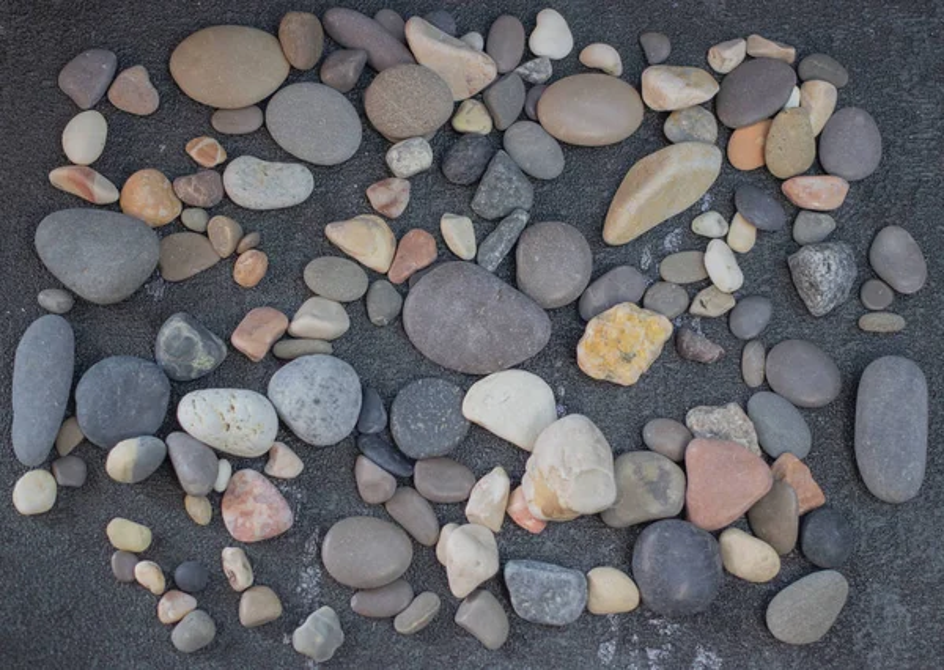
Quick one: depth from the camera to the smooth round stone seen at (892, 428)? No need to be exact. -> 64 cm
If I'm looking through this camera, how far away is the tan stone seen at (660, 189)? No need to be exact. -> 65 cm
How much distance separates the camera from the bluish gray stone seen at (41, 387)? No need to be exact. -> 61 cm
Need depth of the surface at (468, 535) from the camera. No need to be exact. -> 62 cm
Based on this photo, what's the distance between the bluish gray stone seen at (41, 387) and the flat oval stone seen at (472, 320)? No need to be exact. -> 17 cm
